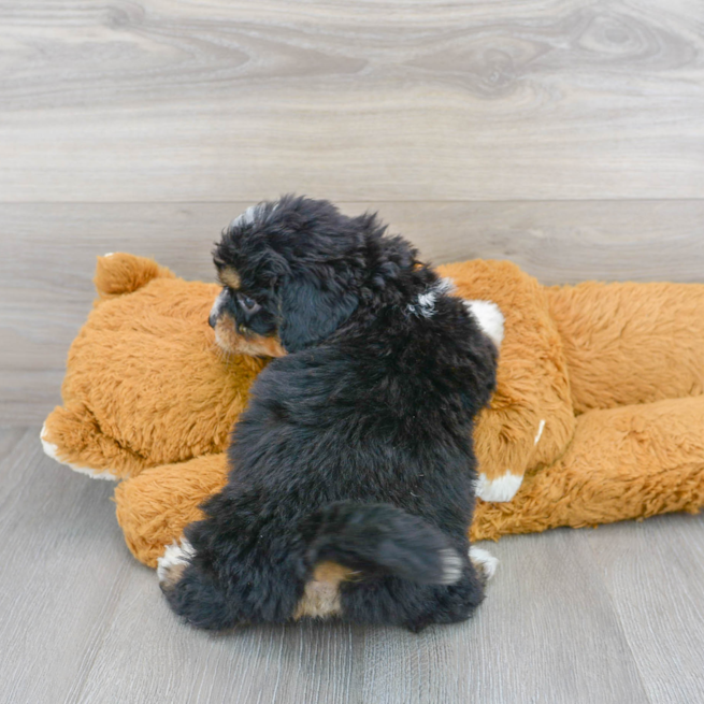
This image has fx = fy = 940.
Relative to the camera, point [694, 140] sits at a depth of 84.7 cm.
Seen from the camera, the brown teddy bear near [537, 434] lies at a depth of 75.2 cm.
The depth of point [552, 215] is 86.8 cm.
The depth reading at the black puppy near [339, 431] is 64.1 cm.
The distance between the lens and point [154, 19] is 80.9 cm.
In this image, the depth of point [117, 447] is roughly 75.5 cm.
